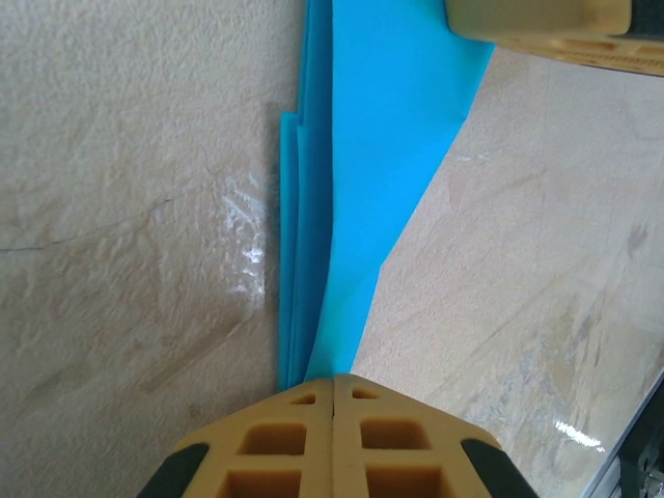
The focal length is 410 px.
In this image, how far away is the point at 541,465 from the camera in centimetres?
18.2

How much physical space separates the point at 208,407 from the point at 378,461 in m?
0.039

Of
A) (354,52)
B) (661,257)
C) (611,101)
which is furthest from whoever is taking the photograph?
(661,257)

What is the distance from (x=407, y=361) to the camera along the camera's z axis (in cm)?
11.5

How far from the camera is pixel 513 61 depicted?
0.384 feet

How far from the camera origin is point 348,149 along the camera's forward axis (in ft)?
0.278

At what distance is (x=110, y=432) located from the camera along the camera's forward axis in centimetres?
7.1

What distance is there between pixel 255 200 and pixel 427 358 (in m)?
0.073

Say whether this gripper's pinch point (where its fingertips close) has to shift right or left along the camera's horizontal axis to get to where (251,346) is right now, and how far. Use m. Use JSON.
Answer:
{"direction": "left", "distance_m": 0.017}

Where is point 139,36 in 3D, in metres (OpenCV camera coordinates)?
(-0.030, -0.033, 0.063)

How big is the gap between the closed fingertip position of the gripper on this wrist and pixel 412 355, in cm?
3.2

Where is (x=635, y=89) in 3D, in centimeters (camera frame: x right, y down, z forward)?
(12.8, -6.5, 16.7)

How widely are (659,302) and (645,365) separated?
4.1 centimetres

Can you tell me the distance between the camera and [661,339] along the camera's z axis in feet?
0.836

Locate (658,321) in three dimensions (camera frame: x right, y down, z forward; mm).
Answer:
(201, 45, 243)

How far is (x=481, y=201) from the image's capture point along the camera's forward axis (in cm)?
12.1

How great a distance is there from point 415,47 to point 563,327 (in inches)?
5.48

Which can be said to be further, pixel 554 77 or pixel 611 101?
pixel 611 101

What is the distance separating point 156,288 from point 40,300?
0.017 meters

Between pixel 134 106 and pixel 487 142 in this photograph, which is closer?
pixel 134 106

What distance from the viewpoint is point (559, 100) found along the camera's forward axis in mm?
136

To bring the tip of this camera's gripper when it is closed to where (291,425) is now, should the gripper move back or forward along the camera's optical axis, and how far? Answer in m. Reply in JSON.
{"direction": "back", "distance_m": 0.023}

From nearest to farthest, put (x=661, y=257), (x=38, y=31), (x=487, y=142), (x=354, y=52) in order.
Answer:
1. (x=38, y=31)
2. (x=354, y=52)
3. (x=487, y=142)
4. (x=661, y=257)

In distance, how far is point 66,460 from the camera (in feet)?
0.223

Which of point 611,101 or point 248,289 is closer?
point 248,289

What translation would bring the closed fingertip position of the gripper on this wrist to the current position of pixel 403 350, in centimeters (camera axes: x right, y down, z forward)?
(2.0, -0.5, 1.9)

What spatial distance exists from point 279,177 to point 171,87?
0.082 ft
